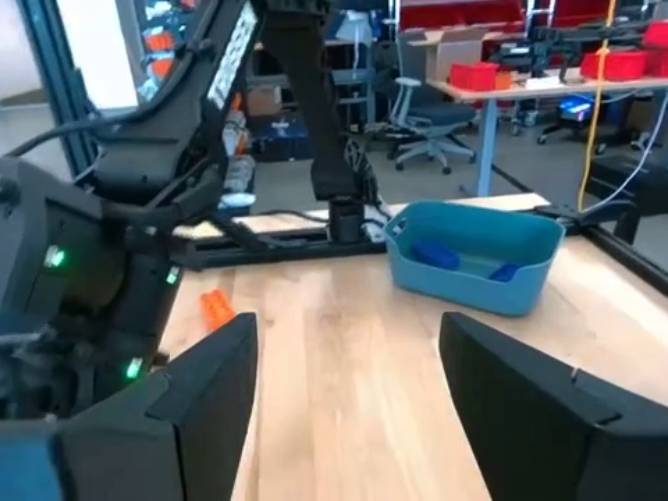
Question: Let me know whether the spot at pixel x=665, y=238 is farther from the camera than 1 metre. Return a boolean.
Answer: true

Question: Pick the nearer of the spot at pixel x=418, y=164 and the spot at pixel x=216, y=177.
Answer: the spot at pixel x=216, y=177

Question: Give me the depth of the spot at pixel x=113, y=234. Measure in meters.
Answer: about 0.229 metres

Question: Report the depth value at the spot at pixel x=572, y=185. Measure in meters.
Answer: about 3.057 metres

Question: Give me the depth of the spot at pixel x=401, y=475. Measure in meters.
Answer: about 0.361 metres

